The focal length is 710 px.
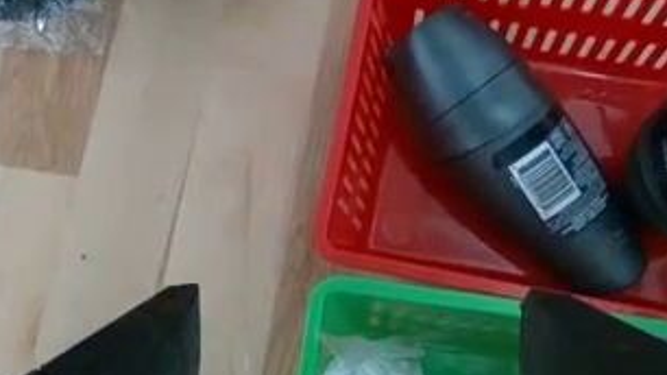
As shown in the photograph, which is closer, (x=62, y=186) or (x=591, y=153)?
(x=591, y=153)

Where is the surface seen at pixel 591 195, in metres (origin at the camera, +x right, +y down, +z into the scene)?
(0.086, 0.003, 0.239)

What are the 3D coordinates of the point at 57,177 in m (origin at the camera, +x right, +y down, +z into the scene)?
(-0.111, -0.004, 0.276)

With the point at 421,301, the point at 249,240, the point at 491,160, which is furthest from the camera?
the point at 249,240

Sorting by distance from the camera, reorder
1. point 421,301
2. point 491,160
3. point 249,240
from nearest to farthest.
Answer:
point 421,301, point 491,160, point 249,240

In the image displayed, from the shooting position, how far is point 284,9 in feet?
0.95

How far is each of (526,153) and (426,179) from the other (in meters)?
0.05

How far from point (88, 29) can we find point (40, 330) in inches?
4.90

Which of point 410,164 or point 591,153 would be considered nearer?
point 591,153

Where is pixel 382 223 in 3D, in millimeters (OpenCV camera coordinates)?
(18, 13, 266)

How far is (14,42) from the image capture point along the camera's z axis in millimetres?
290

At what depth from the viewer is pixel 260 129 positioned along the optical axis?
27.9 cm

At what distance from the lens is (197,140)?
27.8cm

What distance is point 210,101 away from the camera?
0.28m

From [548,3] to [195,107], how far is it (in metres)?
0.14

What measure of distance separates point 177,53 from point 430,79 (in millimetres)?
110

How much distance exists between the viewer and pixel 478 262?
262mm

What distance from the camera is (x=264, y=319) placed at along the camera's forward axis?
261 millimetres

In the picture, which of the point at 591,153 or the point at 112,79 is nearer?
the point at 591,153

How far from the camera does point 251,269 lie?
0.27 meters

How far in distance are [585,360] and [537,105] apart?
16.2cm

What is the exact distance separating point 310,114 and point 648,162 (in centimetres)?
12.2

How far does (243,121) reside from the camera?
0.917 feet
